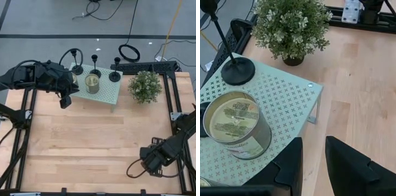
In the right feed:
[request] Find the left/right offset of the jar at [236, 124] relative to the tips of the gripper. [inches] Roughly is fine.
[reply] Should be 3 inches left.
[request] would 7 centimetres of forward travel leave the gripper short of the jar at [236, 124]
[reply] Yes
